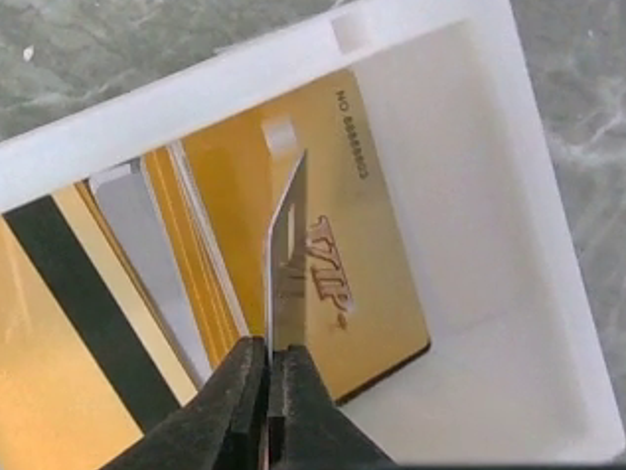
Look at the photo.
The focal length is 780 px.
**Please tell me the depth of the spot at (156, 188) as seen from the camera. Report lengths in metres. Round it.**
Around 0.20 metres.

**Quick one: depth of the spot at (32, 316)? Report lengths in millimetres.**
Around 195 millimetres.

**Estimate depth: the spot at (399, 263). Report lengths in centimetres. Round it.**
Around 23 centimetres.

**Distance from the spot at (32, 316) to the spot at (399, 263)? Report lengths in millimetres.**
Around 102 millimetres.

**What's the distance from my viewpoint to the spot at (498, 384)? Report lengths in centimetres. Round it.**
Around 21 centimetres.

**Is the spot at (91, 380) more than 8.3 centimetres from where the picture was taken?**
Yes.

